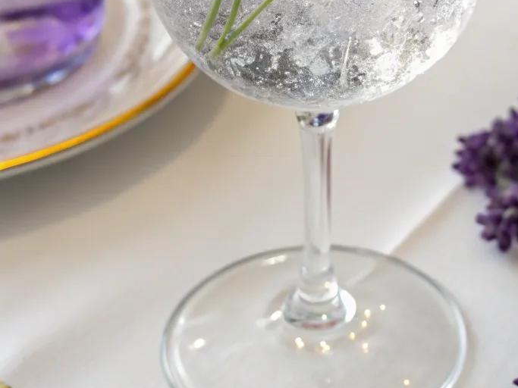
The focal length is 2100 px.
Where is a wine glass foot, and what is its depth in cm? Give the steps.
Pixel: (313, 364)
Opposite edges: (162, 358), (465, 344)
Span in pixels = √((465 - 162)² + (358 - 344)²) = 303 px
Physical span ≈ 7.3 cm
Distance from the camera = focal length × physical span / span in pixels = 2100 × 7.3 / 303 = 50.6 cm
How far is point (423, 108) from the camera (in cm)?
58.9
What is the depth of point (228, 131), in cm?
57.7
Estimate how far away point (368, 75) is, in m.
0.47
